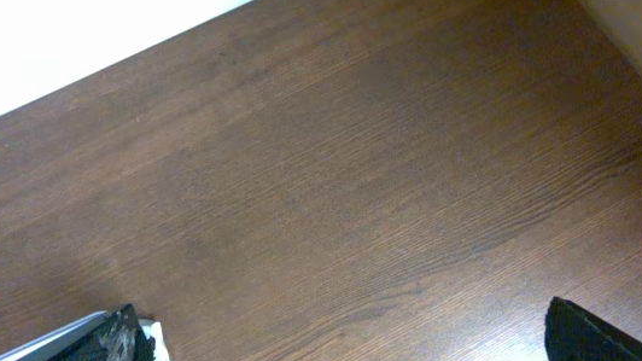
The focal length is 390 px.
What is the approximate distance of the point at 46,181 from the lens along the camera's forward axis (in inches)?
18.23

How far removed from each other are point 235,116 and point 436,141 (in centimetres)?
24.3

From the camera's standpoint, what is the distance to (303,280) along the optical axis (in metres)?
0.426

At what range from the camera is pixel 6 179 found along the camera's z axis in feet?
1.524

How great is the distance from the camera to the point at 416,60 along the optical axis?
494 millimetres

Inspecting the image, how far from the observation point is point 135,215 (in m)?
0.449

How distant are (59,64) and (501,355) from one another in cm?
60.0

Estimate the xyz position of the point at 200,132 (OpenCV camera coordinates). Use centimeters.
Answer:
(-14.5, -5.8, 47.6)

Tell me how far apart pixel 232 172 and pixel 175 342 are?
0.635 ft

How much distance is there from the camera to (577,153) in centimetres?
45.5

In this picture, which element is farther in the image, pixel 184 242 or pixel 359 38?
pixel 359 38

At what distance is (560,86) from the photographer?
47.9cm

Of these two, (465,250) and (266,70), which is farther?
(266,70)

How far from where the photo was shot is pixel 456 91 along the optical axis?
0.481 metres

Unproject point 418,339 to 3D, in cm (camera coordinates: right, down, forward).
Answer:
(10.2, 16.6, 40.5)

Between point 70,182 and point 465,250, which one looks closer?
point 465,250

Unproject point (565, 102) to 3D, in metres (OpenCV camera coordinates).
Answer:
(0.300, -0.096, 0.473)

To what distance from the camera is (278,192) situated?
0.453 m

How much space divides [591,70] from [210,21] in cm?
49.3

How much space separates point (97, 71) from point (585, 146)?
612 mm

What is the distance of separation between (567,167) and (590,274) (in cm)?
12.3
